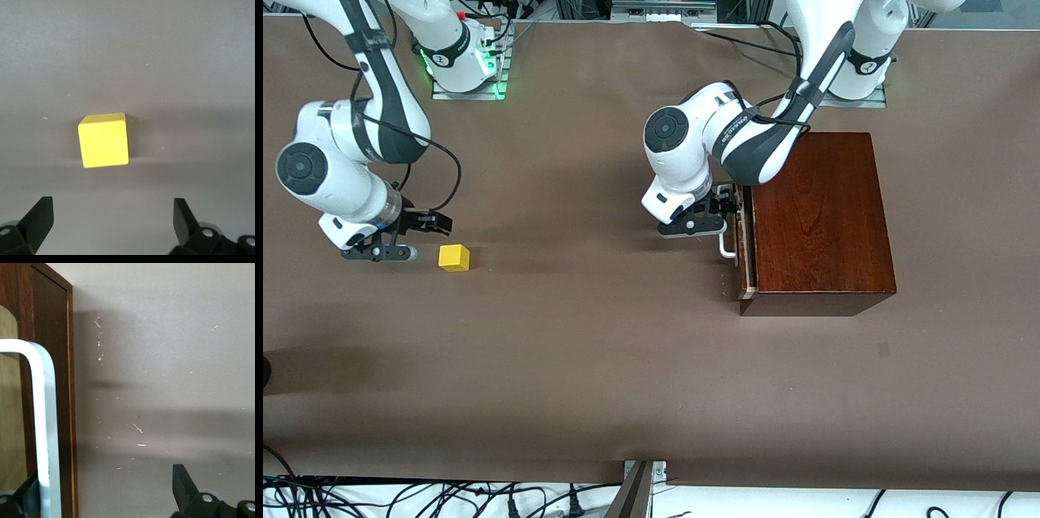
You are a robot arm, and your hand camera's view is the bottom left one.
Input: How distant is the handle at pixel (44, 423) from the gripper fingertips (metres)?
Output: 0.075 metres
